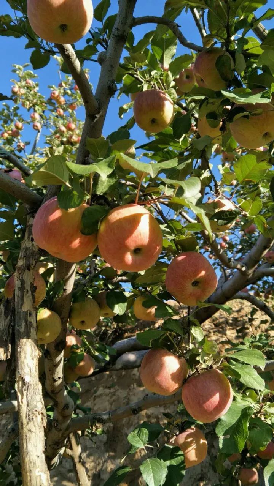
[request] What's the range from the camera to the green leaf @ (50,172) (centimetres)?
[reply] It's 49.1 cm away.
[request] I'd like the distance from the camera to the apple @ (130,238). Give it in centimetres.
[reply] Approximately 51.0 cm.
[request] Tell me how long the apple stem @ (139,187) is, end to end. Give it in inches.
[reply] 1.5 in end to end.
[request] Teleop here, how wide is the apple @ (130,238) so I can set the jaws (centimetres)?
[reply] It's about 8.1 cm across.
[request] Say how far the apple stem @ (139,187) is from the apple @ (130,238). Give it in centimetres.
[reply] roughly 7.0 cm
